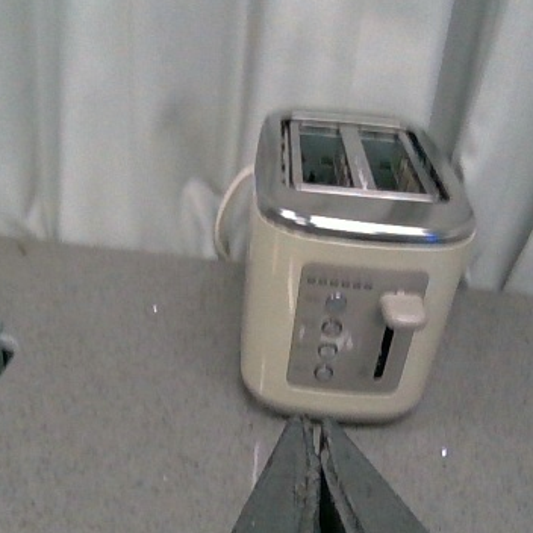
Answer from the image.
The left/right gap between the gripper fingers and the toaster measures 6.2 centimeters right.
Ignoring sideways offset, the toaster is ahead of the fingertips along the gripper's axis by 27.9 centimeters.
